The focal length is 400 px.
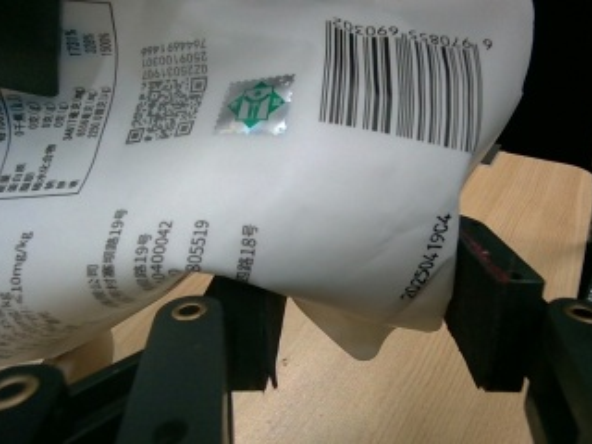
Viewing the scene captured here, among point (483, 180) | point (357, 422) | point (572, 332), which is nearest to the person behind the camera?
point (572, 332)

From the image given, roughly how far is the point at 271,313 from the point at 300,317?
156 mm

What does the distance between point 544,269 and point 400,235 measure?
21.4cm

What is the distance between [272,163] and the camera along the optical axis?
0.231 feet

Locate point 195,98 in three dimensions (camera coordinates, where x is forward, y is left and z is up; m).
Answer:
(0.077, 0.019, 0.023)

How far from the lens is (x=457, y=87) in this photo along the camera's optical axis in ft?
0.236

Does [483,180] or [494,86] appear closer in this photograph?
[494,86]

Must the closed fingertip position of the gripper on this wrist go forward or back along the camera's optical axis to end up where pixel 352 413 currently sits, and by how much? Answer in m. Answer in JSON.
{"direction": "forward", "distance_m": 0.066}

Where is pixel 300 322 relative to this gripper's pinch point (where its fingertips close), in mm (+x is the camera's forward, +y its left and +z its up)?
(113, 14, -49)

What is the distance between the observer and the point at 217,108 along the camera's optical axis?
2.99 inches

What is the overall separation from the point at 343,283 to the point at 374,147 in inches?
1.00

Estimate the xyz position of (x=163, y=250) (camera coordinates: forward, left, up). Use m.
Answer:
(0.071, 0.023, -0.005)

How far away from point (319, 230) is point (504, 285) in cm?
3.3

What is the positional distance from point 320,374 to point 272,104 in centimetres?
15.8

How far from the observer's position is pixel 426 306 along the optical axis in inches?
3.24

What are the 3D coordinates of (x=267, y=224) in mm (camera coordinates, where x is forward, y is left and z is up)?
(69, 5, 0)

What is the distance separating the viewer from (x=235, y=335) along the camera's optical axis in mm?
74

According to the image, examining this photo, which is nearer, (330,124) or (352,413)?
(330,124)

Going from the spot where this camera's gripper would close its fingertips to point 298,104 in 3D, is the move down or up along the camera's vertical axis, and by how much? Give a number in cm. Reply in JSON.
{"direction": "up", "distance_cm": 2.9}

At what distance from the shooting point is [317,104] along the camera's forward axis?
0.071m

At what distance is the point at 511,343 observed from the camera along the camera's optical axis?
0.069 metres

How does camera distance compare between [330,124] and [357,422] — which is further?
[357,422]

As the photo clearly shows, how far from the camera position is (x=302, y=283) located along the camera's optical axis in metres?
0.073

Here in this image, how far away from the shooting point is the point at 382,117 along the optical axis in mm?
71

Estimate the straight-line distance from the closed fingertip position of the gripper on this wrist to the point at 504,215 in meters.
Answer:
0.220

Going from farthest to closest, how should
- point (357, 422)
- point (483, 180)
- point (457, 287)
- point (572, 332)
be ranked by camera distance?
point (483, 180) > point (357, 422) > point (457, 287) > point (572, 332)

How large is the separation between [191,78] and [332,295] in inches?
1.94
